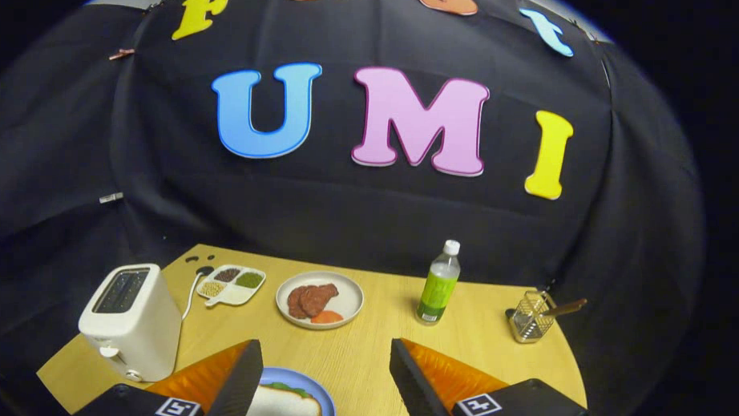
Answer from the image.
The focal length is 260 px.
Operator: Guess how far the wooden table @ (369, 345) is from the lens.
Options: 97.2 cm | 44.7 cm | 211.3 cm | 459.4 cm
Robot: 44.7 cm
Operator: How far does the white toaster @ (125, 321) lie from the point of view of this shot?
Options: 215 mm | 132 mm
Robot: 215 mm
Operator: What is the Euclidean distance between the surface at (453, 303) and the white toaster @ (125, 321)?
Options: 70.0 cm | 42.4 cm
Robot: 70.0 cm
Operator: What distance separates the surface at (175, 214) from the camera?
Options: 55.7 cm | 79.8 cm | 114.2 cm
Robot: 79.8 cm
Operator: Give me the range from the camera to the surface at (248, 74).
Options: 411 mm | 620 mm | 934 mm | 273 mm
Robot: 620 mm
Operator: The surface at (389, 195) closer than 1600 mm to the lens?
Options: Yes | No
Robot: Yes
